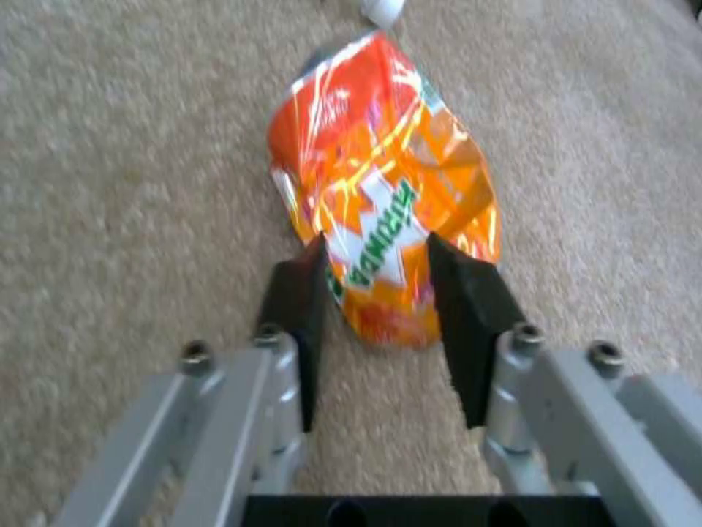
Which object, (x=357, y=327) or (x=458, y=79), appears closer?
(x=357, y=327)

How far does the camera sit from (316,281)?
0.106 m

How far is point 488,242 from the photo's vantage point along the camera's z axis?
0.512 ft

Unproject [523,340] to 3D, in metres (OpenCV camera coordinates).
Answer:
(0.041, 0.014, 0.084)

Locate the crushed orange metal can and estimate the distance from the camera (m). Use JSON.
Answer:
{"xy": [379, 212], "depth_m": 0.152}

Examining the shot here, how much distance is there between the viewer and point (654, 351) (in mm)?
269

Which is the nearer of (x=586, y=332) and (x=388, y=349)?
(x=388, y=349)

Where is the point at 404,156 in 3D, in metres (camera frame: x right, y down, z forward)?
(0.024, -0.036, 0.160)

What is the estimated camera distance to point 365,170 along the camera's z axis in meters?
0.153

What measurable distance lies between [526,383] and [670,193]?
0.454 metres

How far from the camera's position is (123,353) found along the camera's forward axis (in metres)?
0.126

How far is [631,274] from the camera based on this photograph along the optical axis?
29.5 centimetres

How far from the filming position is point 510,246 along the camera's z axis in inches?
9.45

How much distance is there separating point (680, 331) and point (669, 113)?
344mm

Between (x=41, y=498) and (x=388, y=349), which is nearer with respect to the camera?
(x=41, y=498)

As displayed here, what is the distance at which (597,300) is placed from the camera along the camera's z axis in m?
0.260

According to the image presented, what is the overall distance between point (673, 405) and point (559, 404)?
0.020 m
